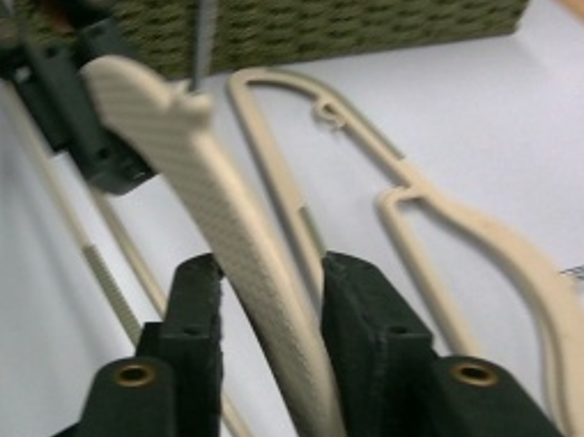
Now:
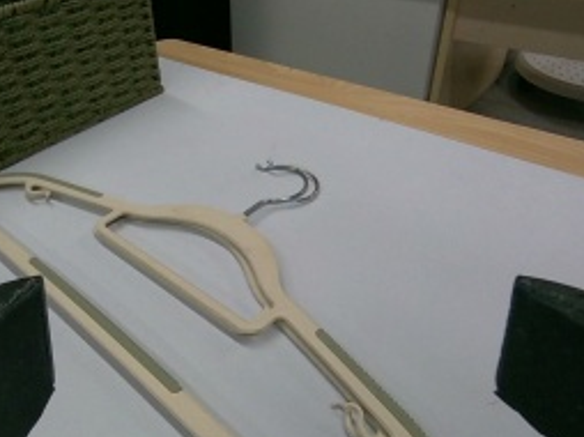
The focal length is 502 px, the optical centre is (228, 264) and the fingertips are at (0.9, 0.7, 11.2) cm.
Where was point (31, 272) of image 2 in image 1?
[297, 224]
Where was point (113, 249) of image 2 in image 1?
[393, 238]
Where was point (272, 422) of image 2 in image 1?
out of view
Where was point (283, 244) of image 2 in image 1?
out of view
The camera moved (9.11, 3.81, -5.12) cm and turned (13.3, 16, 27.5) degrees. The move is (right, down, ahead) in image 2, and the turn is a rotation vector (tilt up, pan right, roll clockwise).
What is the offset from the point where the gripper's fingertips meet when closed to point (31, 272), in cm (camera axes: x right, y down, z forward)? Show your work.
Match in image 1: (297, 224)
Lens distortion: small
With the camera's turn undone = (297, 224) rotated by (-13.3, -16, -27.5) degrees = (162, 343)
Shift in x = 162 - 31 = 131 px
Pixels from centre = 162 - 228 = -66 px
Depth = (focal length * move right - pixels from centre * move ahead) / shift = (502 * 9.11 - (-66) * (-5.12)) / 131 = (4573.22 - 337.92) / 131 = 4235.3 / 131 = 32.3 cm
Right of the camera = (x - centre x) * depth / focal length = (31 - 228) * 32.3 / 502 = -12.7 cm
Down from the camera = (y - centre y) * depth / focal length = (272 - 264) * 32.3 / 502 = 0.5 cm
Offset = (right, down, depth) - fingertips = (-12.7, 0.5, 32.3) - (0.9, 0.7, 11.2) = (-13.6, -0.2, 21.1) cm
Would closing now pinch that exact spot? no
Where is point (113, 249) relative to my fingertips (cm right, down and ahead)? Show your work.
Match in image 1: (393, 238)
Lens distortion: small
With the camera's turn undone = (393, 238) rotated by (-13.3, -16, -27.5) degrees = (250, 312)
Shift in x = 250 - 113 = 137 px
Pixels from centre = 250 - 228 = 22 px
Depth = (focal length * move right - pixels from centre * move ahead) / shift = (502 * 9.11 - 22 * (-5.12)) / 137 = (4573.22 - (-112.64)) / 137 = 4685.86 / 137 = 34.2 cm
Right of the camera = (x - centre x) * depth / focal length = (113 - 228) * 34.2 / 502 = -7.8 cm
Down from the camera = (y - centre y) * depth / focal length = (249 - 264) * 34.2 / 502 = -1.0 cm
Offset = (right, down, depth) - fingertips = (-7.8, -1.0, 34.2) - (0.9, 0.7, 11.2) = (-8.7, -1.7, 23.0) cm
Would closing now pinch that exact spot? no
